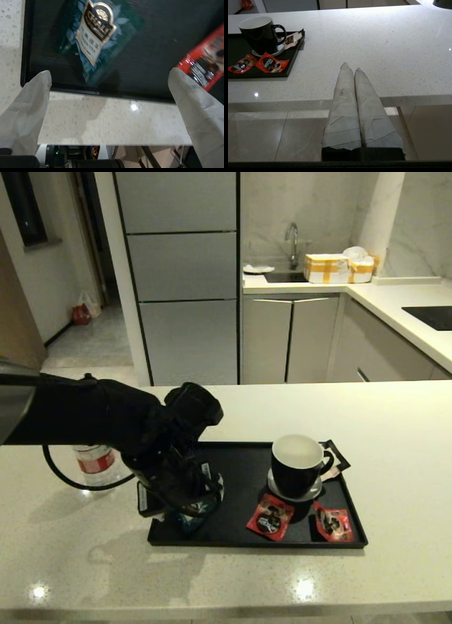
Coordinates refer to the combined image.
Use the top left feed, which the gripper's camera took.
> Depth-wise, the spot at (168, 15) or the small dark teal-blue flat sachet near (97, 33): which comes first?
It looks like the small dark teal-blue flat sachet near (97, 33) is nearer.
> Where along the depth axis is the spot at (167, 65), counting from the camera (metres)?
It's 0.205 m away.
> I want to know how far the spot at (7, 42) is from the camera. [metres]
The depth is 0.150 m.
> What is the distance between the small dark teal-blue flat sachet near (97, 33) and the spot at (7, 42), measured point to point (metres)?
That's roughly 0.086 m.
